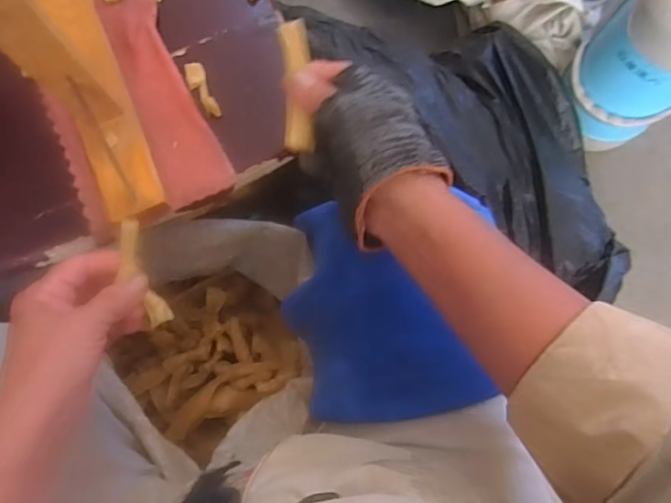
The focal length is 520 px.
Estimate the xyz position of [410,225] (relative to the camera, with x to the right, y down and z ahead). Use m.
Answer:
(0.043, -0.015, 0.306)

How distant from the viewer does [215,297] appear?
624mm

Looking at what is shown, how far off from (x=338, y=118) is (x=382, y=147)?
3.4cm

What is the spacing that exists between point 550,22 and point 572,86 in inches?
4.01

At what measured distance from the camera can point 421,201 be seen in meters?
0.30

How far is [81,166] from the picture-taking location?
42.3 cm

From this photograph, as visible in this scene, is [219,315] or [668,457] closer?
[668,457]

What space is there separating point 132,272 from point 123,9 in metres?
0.26

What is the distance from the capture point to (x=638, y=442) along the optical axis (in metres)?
0.27

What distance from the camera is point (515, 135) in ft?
2.41

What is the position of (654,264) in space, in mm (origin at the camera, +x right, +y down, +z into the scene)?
(573, 23, 991)

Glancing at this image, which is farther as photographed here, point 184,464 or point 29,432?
point 184,464

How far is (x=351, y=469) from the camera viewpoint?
0.32m

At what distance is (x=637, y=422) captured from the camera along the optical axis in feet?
0.88

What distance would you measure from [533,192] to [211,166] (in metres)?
0.49

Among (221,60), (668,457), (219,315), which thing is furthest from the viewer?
(219,315)

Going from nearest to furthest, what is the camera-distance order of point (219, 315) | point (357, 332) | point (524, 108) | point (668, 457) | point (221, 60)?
1. point (668, 457)
2. point (357, 332)
3. point (221, 60)
4. point (219, 315)
5. point (524, 108)

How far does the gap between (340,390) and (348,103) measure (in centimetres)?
22.3

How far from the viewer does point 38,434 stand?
28.9cm

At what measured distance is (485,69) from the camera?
0.76 m

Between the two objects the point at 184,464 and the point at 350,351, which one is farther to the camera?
the point at 184,464

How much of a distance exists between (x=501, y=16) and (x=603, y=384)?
70.0cm

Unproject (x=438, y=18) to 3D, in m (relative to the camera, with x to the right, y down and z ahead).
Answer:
(0.184, -0.421, 0.948)
